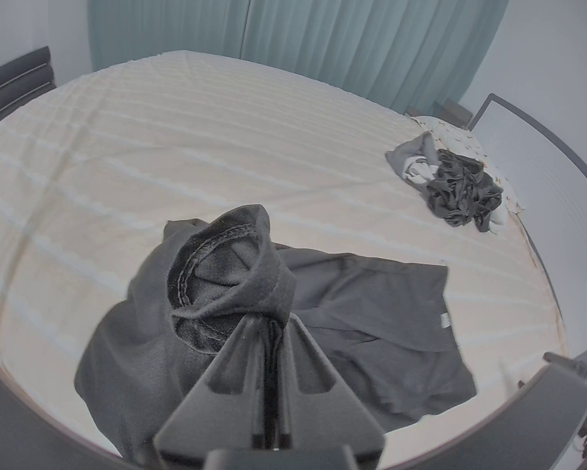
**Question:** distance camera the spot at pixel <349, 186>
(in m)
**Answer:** Around 0.366 m.

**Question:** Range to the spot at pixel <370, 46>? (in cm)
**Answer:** I'd say 97.7 cm.

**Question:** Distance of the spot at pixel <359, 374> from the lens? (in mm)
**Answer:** Roughly 178 mm from the viewpoint.

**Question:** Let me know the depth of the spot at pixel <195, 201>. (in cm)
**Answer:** Around 24.2 cm.

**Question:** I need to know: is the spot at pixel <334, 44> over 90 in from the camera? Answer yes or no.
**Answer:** No.

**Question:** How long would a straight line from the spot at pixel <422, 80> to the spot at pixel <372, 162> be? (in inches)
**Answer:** Looks like 54.4 in.

